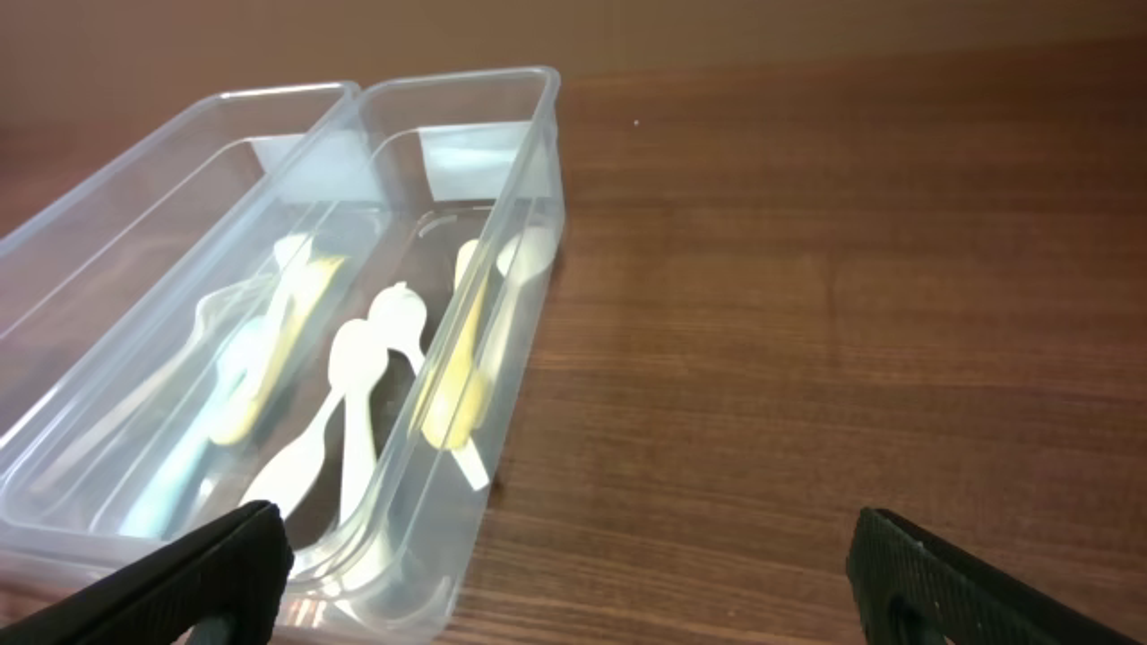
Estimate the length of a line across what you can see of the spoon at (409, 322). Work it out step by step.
Physical span ≈ 3.1 cm
Edge pixels: (388, 342), (426, 307)
Span in pixels = √((426 - 388)² + (342 - 307)²) = 52 px
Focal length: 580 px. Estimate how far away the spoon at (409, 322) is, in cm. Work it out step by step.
Depth = focal length · physical span / span in pixels = 580 · 3.1 / 52 = 34.6 cm
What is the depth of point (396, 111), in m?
0.39
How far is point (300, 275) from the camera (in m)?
0.40
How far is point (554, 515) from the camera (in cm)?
25.0
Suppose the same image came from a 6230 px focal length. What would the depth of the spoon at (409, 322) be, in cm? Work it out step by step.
Depth = focal length · physical span / span in pixels = 6230 · 3.1 / 52 = 371.4 cm
